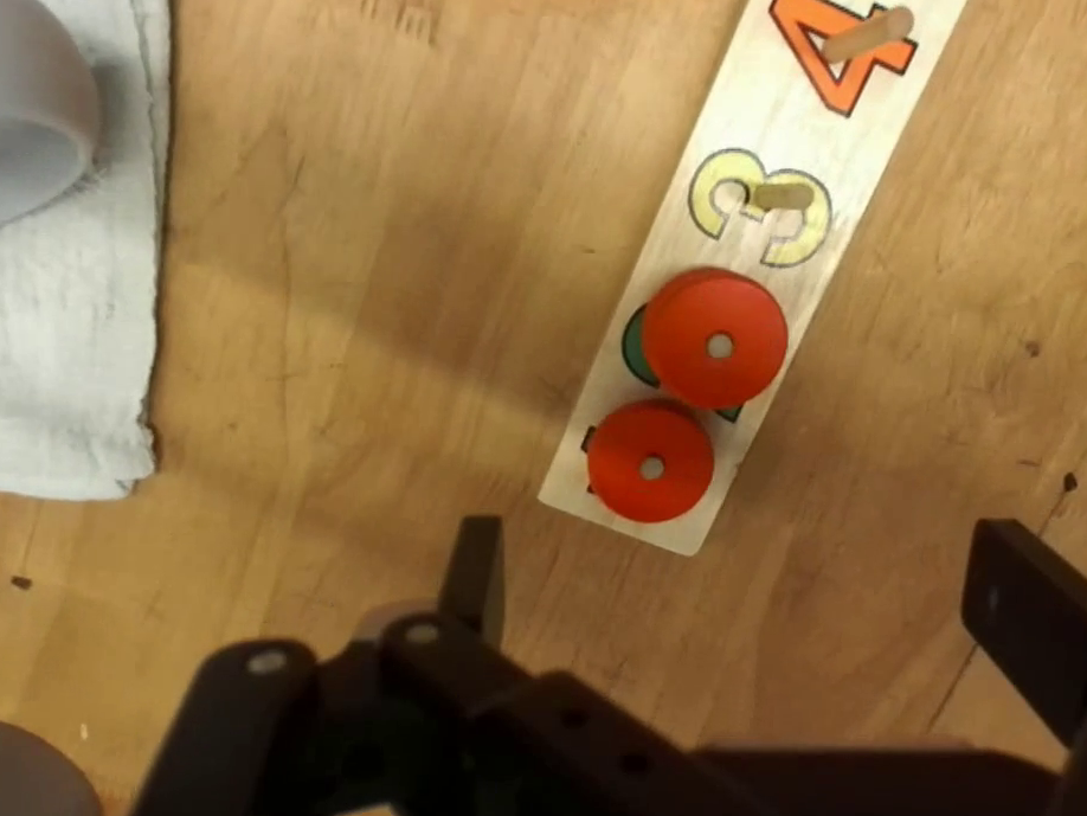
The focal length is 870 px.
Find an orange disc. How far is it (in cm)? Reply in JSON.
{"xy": [624, 489], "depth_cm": 25.2}
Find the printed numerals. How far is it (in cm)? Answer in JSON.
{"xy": [838, 95], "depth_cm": 23.4}
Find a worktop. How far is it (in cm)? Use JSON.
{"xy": [808, 638], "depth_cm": 29.2}
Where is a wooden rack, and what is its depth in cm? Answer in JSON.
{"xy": [571, 487], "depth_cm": 26.8}
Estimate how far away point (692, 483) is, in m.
0.252
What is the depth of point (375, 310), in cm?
25.8
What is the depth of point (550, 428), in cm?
26.9
